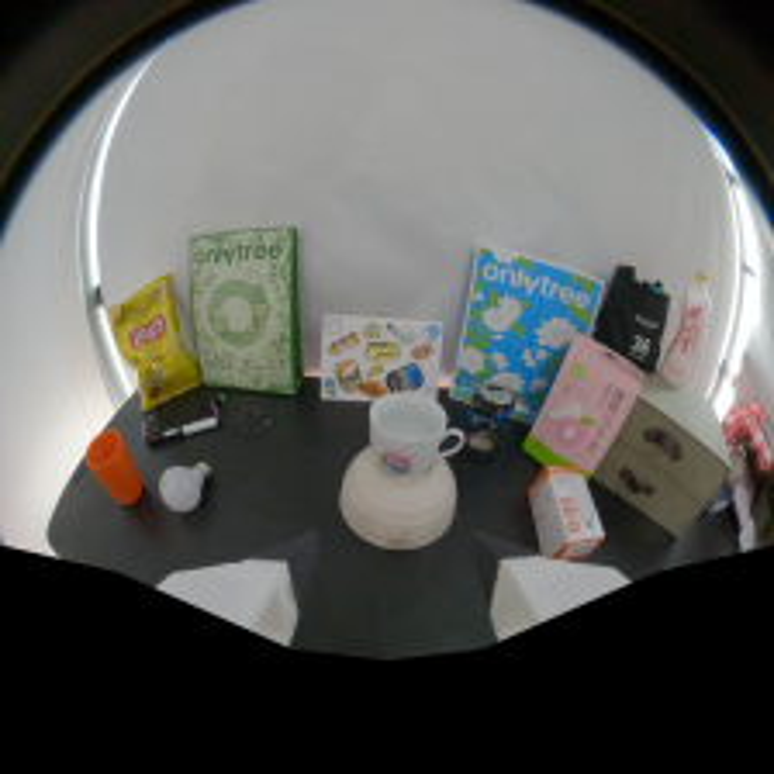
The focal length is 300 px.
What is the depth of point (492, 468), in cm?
42.1
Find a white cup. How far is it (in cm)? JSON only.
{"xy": [406, 440], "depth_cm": 26.0}
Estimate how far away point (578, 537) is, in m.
0.25
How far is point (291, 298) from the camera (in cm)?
44.8
